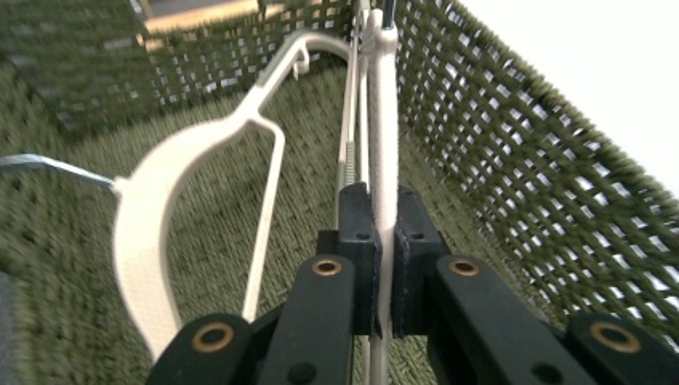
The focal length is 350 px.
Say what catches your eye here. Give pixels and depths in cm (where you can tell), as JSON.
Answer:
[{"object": "woven basket", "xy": [514, 183], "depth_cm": 21.1}, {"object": "cream plastic coat hanger", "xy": [381, 121]}]

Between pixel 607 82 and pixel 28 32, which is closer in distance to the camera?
pixel 28 32

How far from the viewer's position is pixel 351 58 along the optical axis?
11.30 inches

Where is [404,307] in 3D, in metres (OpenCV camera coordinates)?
(0.016, 0.027, 0.082)

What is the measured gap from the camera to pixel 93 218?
0.23m

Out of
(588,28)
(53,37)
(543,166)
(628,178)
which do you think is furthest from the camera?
(588,28)

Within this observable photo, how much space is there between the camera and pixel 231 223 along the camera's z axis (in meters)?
0.24

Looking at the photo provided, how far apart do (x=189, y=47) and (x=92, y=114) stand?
90 millimetres

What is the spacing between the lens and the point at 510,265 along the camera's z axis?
0.24m

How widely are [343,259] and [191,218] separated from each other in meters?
0.19

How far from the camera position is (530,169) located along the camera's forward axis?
196 millimetres

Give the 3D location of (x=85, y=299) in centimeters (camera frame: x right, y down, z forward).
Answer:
(-14.2, 6.0, 19.3)

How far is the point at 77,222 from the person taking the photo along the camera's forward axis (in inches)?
8.74

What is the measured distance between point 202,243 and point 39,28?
0.16 metres

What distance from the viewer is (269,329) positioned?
67mm

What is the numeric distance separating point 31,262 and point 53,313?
0.03 meters

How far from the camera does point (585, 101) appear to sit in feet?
1.12

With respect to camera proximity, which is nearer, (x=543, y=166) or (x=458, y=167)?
(x=543, y=166)
